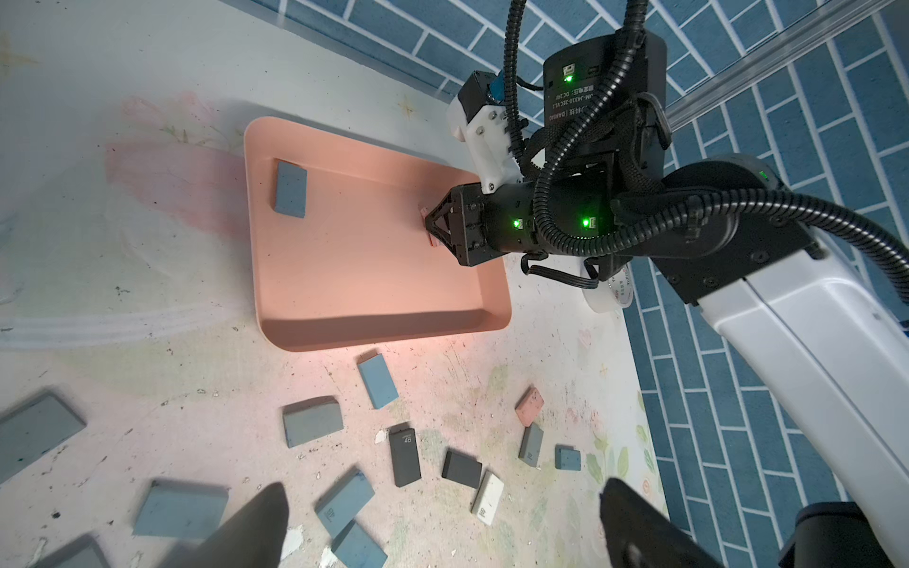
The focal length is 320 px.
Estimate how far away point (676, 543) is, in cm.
6.6
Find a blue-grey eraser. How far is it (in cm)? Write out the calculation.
Location: (352, 492)
Edge pixels: (331, 489), (356, 514)
Size in the image = √((356 - 331)² + (514 - 489)²) = 35 px
Actual size ≈ 2.9 cm
Distance from the camera = focal length × actual size / size in the image = 320 × 2.9 / 35 = 26.5 cm
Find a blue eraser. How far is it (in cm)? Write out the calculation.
Location: (374, 369)
Edge pixels: (369, 359), (387, 404)
Size in the image = √((387 - 369)² + (404 - 359)²) = 48 px
Actual size ≈ 4.4 cm
Distance from the camera = focal length × actual size / size in the image = 320 × 4.4 / 48 = 29.3 cm
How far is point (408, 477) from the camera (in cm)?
30.3
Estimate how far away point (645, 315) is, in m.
0.67
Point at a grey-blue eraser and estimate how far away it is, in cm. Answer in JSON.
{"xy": [181, 511], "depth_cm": 21.0}
